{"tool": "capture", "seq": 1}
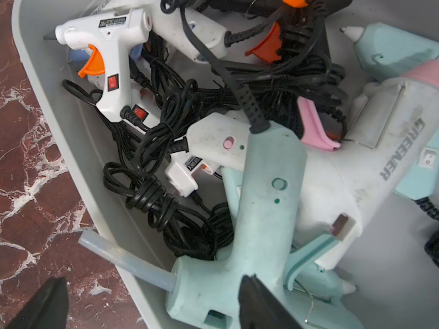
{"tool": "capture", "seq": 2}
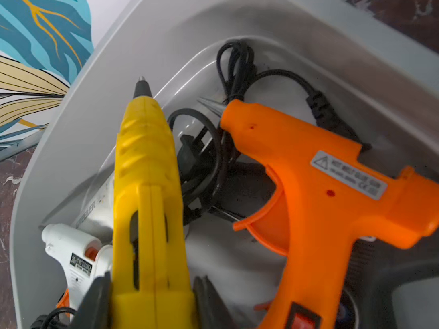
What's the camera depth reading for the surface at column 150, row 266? about 8.5 centimetres
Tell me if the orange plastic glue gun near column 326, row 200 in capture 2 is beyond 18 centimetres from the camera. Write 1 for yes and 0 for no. 0
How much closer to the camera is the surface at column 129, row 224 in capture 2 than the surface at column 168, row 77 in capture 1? 16.5 centimetres
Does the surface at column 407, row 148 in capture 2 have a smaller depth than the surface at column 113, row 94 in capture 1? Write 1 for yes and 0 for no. 1
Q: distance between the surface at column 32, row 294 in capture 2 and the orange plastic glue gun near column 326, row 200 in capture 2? about 27.1 centimetres
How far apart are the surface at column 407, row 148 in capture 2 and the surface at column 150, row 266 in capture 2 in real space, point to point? about 14.7 centimetres
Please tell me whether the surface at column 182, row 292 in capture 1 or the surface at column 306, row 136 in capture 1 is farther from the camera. the surface at column 306, row 136 in capture 1
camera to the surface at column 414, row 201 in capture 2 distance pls about 13.9 centimetres
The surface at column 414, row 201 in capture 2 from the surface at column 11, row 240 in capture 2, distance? about 31.8 centimetres
